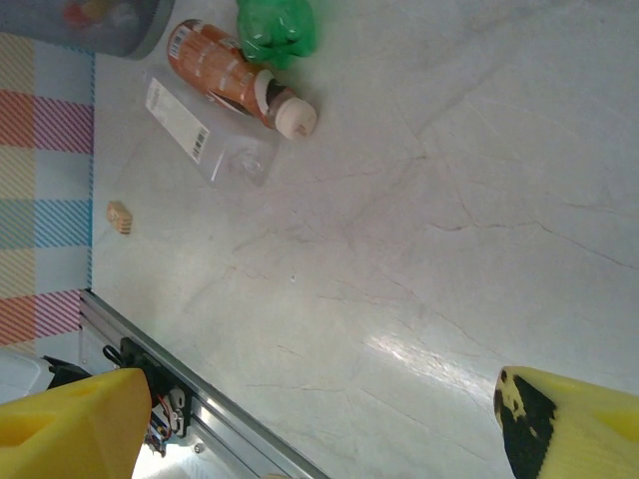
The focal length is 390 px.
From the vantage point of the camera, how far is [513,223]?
231 millimetres

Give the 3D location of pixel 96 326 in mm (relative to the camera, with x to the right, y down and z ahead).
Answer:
(-398, 157, 710)

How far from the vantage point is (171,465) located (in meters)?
0.54

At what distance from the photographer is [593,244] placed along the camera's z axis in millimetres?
205

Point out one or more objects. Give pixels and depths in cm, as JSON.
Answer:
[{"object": "small tan wooden block", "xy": [120, 217], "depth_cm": 58.3}, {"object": "white barcode label", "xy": [182, 122], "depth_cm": 36.5}, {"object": "crumpled green plastic bottle", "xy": [276, 25], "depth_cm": 29.0}]

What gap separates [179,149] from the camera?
484mm

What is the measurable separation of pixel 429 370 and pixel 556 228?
4.94 inches

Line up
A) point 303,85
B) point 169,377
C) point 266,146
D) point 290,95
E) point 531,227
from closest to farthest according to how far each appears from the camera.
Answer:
point 531,227, point 290,95, point 303,85, point 266,146, point 169,377

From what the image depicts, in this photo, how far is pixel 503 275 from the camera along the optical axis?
0.777 feet

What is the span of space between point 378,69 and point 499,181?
0.401 feet

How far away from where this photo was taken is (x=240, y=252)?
411mm

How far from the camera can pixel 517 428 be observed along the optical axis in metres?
0.08

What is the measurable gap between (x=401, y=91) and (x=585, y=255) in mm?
157

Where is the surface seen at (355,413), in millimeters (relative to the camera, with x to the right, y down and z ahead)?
(34, 141, 319)

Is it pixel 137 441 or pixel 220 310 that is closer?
pixel 137 441

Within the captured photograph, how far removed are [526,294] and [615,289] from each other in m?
0.04

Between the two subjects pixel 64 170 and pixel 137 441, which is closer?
pixel 137 441

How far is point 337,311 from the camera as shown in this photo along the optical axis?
327 millimetres
